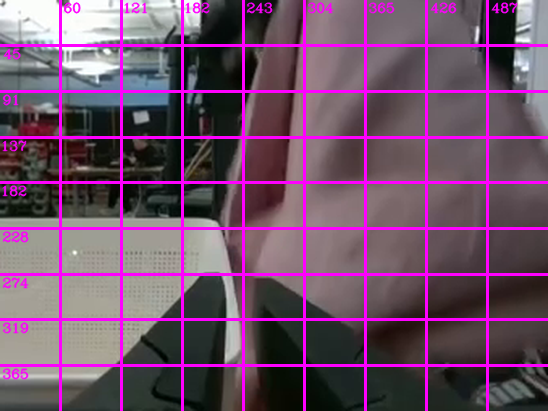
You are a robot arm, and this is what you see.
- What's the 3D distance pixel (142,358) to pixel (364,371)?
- 29 mm
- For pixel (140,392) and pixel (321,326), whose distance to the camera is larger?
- Pixel (321,326)
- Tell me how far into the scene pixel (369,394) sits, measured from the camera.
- 63 mm
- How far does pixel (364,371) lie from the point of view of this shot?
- 69 mm
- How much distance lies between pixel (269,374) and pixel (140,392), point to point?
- 36 mm
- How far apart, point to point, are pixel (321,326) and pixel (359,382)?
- 17 mm
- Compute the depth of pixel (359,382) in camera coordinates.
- 66 mm
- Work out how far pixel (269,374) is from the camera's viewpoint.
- 91 mm
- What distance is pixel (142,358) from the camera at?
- 68 mm
